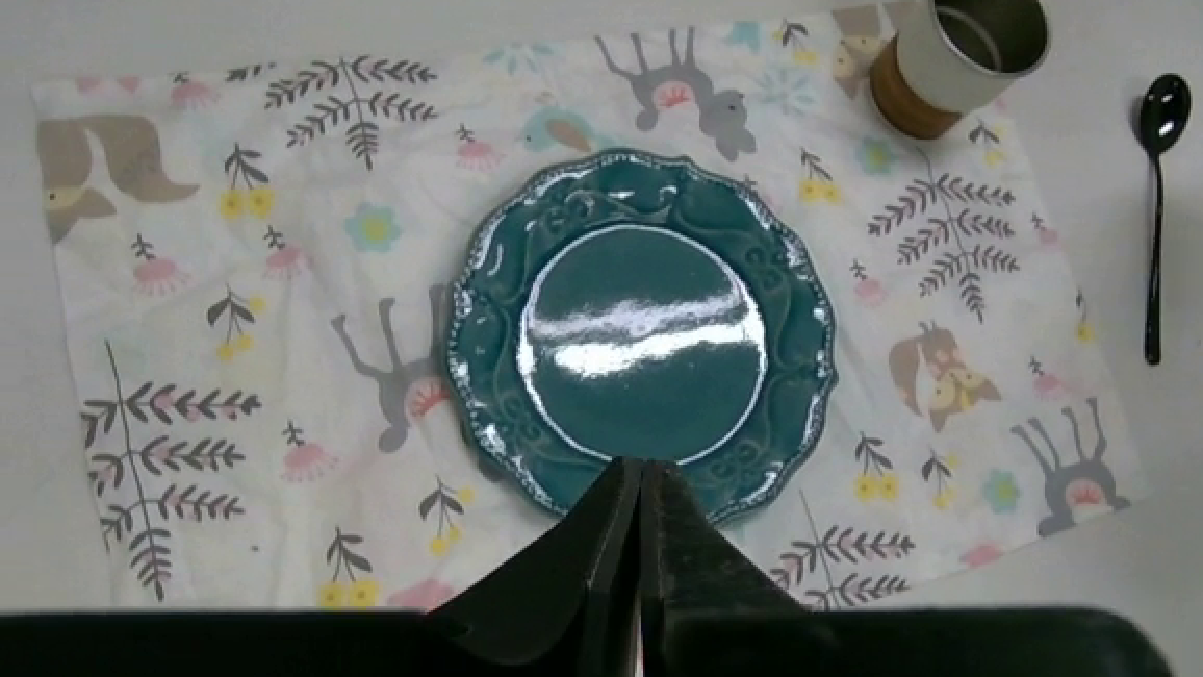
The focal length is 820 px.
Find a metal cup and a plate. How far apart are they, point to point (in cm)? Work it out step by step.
Metal cup: pixel (979, 30), depth: about 47.7 cm
Plate: pixel (646, 315), depth: about 43.3 cm
Offset across the image: about 26.1 cm
Depth offset = 47.7 - 43.3 = 4.4 cm
Distance = sqrt(offset across the image^2 + depth offset^2) = sqrt(26.1^2 + 4.4^2) = 26.5 cm
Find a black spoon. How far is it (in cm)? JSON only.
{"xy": [1162, 113], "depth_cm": 55.8}
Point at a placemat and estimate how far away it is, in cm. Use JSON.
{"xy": [261, 221], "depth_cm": 39.8}
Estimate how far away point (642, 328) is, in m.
0.43
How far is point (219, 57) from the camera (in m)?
0.41
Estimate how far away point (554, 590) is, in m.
0.09
